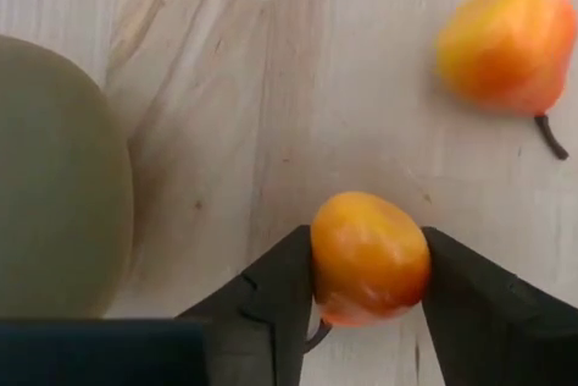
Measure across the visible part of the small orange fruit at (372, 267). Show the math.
True size ≈ 2.9 cm
Edges: (368, 193), (375, 321)
Apparent size = √((375 − 368)² + (321 − 193)²) = 128 px
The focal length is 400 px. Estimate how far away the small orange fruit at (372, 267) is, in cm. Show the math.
Depth = focal length × true size ÷ apparent size = 400 × 2.9 ÷ 128 = 9.1 cm
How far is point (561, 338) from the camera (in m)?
0.05
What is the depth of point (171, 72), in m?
0.12
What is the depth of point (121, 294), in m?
0.11
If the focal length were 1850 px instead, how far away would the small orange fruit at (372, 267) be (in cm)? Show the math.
Depth = focal length × true size ÷ apparent size = 1850 × 2.9 ÷ 128 = 41.9 cm
